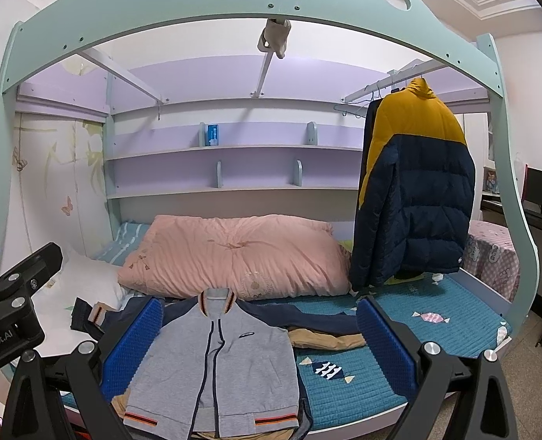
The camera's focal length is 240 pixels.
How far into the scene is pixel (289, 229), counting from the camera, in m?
1.063 m

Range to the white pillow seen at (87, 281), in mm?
767 mm

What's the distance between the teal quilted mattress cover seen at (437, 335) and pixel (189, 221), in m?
1.206 m

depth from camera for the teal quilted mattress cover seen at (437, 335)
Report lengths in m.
0.639 m

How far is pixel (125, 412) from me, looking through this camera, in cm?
34.6 cm

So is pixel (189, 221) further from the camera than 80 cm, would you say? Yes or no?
yes

